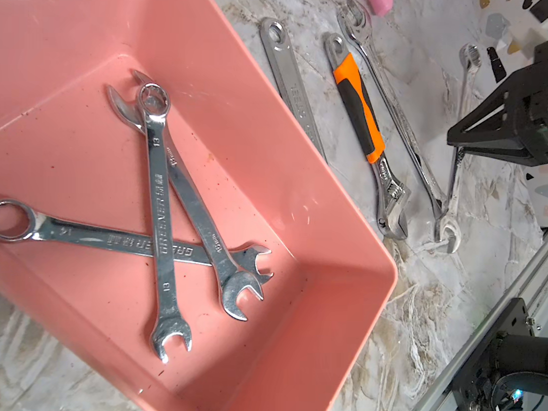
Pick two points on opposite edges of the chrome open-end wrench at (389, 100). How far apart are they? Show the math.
Physical span: about 28.1 cm
Edges: (346, 1), (450, 239)
Span in pixels = sqrt((450 - 346)^2 + (239 - 1)^2) = 260 px
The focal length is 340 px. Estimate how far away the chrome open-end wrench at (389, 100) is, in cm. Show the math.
Distance = focal length * physical span / span in pixels = 340 * 28.1 / 260 = 36.7 cm
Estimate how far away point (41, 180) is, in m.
0.19
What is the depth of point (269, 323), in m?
0.26
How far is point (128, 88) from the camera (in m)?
0.22
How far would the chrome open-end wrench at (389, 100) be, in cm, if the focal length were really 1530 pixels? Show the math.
Distance = focal length * physical span / span in pixels = 1530 * 28.1 / 260 = 165.4 cm
